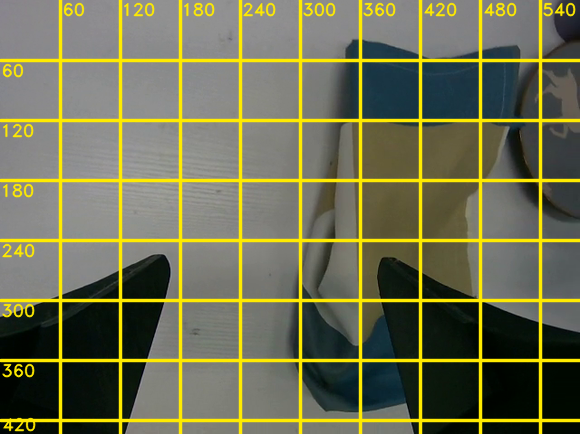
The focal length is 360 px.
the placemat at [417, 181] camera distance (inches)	12.7
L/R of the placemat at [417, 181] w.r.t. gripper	right
